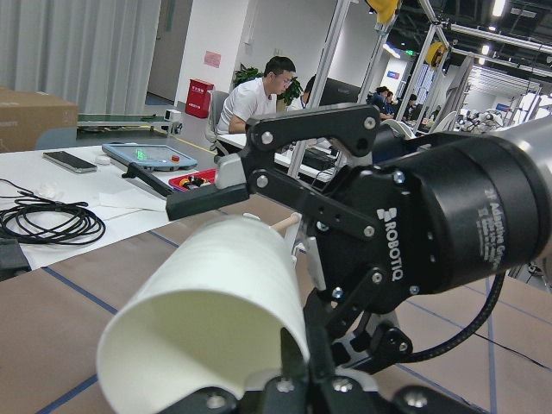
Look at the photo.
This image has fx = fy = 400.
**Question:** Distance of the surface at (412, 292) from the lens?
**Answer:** 21.3cm

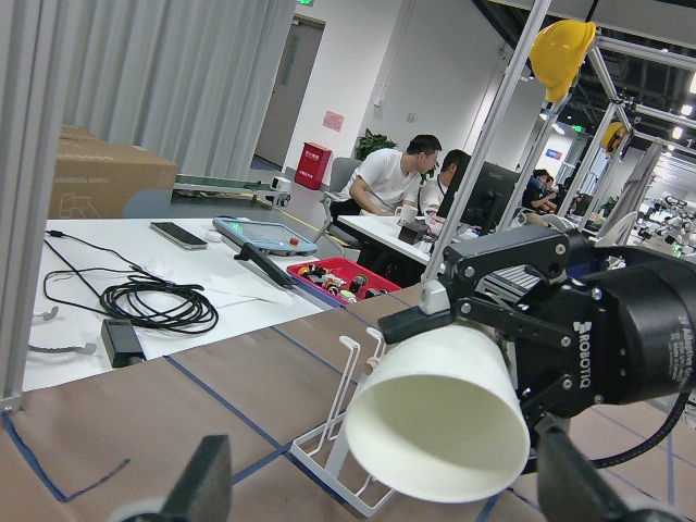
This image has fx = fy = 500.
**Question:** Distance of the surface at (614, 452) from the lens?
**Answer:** 94.6cm

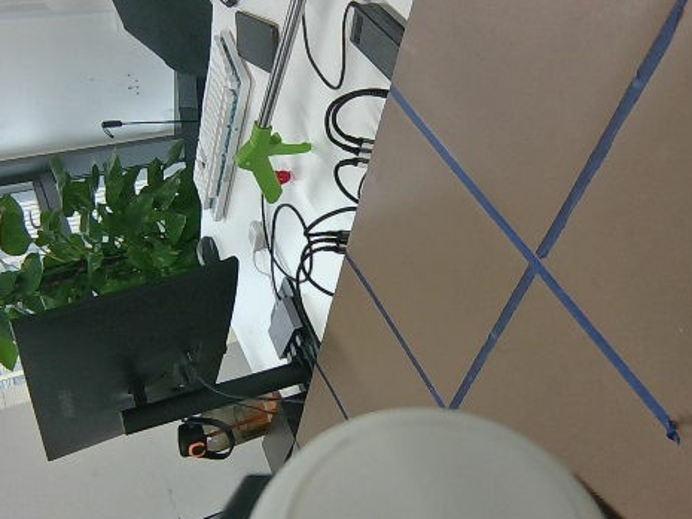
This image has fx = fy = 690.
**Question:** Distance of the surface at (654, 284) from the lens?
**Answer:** 44.7cm

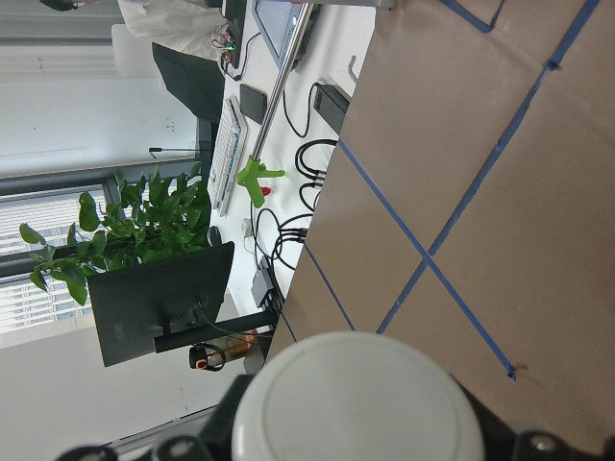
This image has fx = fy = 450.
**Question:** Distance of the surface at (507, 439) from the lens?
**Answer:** 10.7cm

